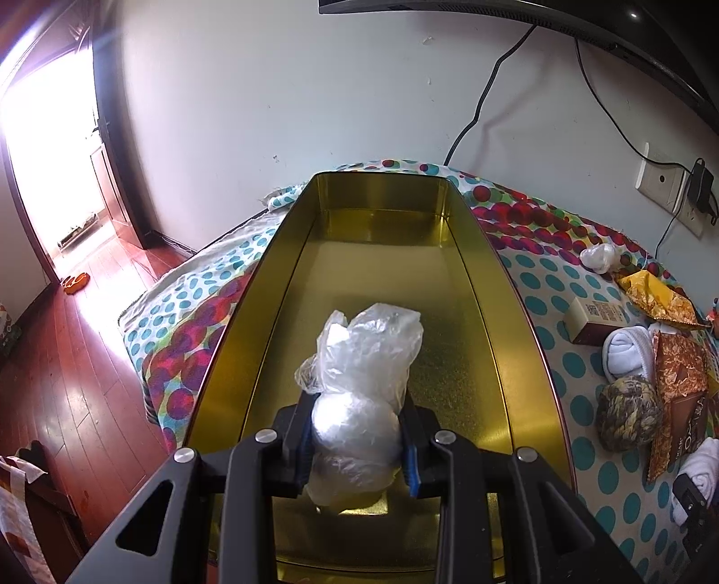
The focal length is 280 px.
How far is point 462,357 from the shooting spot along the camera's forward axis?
0.175 meters

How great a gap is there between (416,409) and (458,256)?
0.201 meters

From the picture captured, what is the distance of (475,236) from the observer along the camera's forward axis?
0.667 ft

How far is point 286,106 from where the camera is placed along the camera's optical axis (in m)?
0.474

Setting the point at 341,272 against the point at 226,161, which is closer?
the point at 341,272

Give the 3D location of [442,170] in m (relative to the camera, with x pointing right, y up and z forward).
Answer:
(0.131, 0.209, 0.361)

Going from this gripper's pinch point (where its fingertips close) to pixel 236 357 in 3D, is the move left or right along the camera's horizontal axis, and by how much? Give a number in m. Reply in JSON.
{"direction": "left", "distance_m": 0.061}

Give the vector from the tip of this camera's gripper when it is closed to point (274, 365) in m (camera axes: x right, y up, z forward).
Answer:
(-0.052, -0.002, 0.041)

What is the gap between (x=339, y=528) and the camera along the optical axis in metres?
0.105

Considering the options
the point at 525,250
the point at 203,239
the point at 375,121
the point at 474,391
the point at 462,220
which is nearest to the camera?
the point at 474,391

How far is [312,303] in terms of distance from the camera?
0.700 feet

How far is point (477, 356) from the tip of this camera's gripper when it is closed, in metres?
0.093

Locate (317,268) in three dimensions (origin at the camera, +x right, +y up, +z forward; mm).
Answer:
(-34, 37, 244)

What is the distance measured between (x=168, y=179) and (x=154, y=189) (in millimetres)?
291

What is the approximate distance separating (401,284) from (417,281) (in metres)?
0.015

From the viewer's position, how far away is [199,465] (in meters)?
0.060

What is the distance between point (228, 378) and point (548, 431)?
0.502ft

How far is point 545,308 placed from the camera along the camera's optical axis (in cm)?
20.8

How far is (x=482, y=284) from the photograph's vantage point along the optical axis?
7.68 inches

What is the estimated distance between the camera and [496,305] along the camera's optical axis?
0.168 m

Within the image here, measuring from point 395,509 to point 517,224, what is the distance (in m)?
0.362

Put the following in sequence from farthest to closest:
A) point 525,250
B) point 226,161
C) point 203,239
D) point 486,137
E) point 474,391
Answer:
point 203,239, point 226,161, point 486,137, point 525,250, point 474,391

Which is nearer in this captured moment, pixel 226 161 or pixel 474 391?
pixel 474 391

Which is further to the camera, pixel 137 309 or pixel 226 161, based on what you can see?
pixel 226 161

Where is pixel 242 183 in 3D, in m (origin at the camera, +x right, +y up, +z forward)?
(-0.336, 0.376, 0.715)

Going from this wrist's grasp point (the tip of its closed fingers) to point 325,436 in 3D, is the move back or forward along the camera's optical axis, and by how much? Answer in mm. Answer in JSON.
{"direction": "back", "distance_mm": 47}

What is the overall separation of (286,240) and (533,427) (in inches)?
8.23
